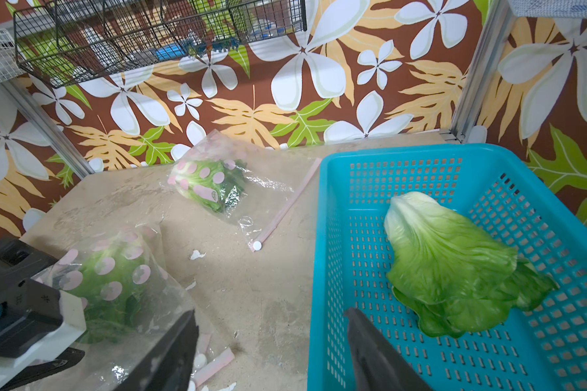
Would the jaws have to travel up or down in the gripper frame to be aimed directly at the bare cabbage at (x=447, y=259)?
Down.
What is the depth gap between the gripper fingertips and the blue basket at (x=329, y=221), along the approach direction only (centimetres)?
20.4cm.
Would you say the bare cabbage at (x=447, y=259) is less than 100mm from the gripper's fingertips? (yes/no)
No.
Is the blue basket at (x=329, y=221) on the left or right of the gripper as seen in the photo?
Right.
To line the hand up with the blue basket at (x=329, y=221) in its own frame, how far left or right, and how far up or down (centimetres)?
8.2cm to the right, 8.2cm down.
